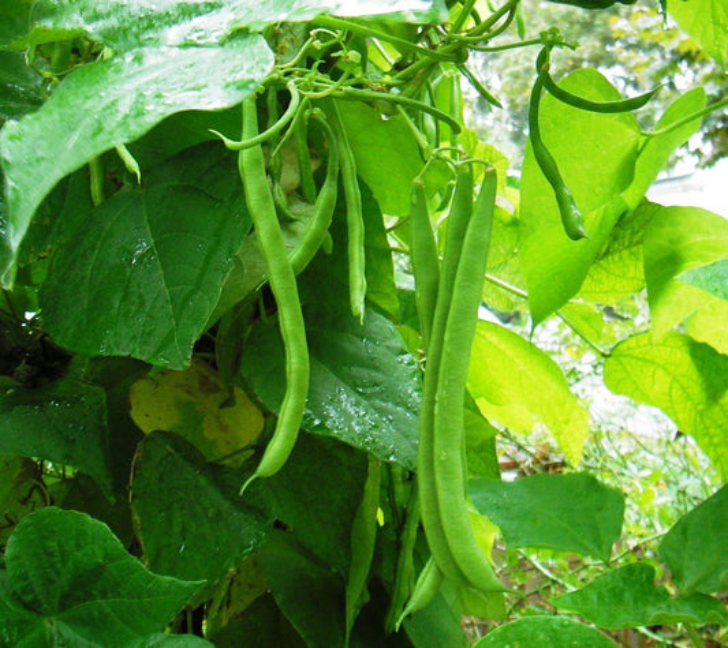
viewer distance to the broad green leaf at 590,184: 644 millimetres.
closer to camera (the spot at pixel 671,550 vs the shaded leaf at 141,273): The shaded leaf at 141,273.
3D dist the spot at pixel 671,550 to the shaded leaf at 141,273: 288 millimetres.
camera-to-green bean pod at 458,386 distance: 494 millimetres.
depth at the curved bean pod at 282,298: 496 millimetres.
